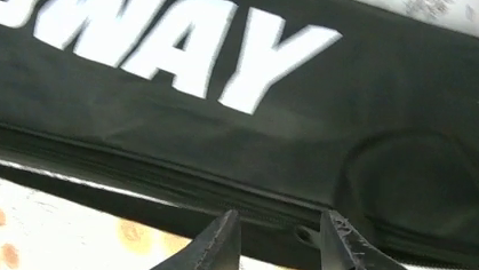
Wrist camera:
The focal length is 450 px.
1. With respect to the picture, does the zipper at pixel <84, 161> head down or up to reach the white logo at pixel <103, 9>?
up
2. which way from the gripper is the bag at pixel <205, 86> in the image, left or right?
left
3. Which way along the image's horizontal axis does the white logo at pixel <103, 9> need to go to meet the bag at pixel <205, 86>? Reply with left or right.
right
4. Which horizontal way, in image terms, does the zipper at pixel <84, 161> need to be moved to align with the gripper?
right
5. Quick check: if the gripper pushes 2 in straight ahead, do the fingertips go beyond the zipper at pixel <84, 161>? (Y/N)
N
